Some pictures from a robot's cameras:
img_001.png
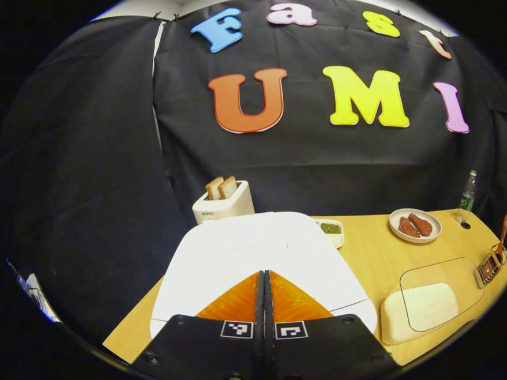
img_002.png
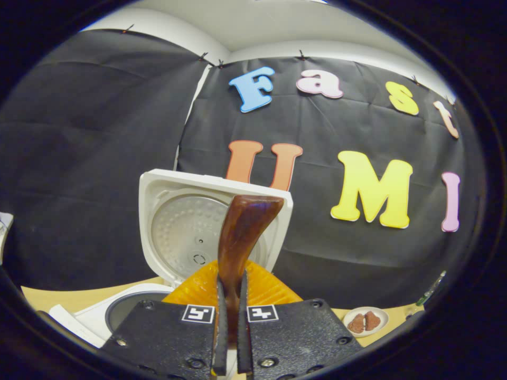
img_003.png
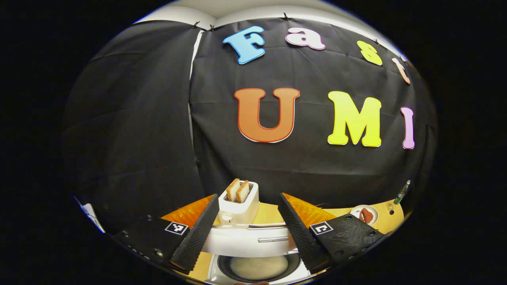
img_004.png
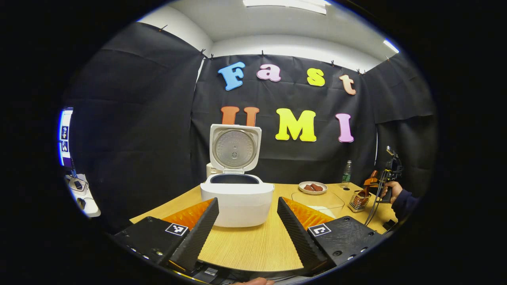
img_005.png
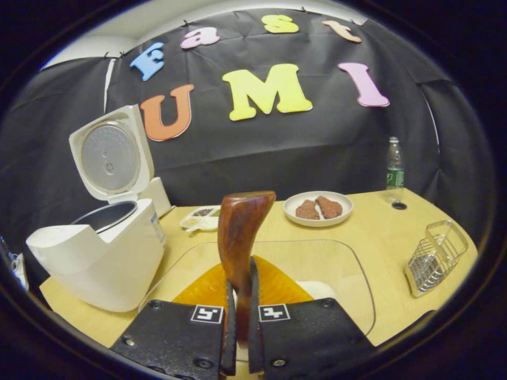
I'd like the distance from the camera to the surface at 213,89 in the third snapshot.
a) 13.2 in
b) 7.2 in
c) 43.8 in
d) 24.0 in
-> d
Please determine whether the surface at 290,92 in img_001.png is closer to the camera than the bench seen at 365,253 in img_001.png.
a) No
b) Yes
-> a
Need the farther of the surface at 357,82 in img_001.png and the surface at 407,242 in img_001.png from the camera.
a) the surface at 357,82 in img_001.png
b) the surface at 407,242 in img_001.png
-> a
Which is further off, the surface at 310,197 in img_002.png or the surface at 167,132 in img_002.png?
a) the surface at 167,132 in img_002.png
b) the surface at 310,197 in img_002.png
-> a
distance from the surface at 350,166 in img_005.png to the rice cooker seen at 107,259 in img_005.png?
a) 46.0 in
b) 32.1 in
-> b
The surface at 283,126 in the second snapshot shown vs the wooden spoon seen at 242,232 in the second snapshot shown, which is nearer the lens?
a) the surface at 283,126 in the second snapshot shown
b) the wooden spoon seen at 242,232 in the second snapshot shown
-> b
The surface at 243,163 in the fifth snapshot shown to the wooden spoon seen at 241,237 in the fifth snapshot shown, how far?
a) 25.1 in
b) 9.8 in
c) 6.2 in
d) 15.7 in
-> a
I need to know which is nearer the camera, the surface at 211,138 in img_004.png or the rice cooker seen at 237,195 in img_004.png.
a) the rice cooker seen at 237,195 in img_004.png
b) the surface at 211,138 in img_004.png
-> a
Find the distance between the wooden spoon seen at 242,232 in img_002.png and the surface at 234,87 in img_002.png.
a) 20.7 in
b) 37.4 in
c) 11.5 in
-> b
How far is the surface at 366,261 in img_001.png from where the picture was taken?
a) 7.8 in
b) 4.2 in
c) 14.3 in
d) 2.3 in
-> c
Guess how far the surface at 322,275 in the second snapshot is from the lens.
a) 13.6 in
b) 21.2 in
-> b
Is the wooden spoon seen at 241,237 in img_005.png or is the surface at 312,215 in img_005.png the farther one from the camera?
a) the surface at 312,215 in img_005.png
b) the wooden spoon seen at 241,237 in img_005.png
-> a
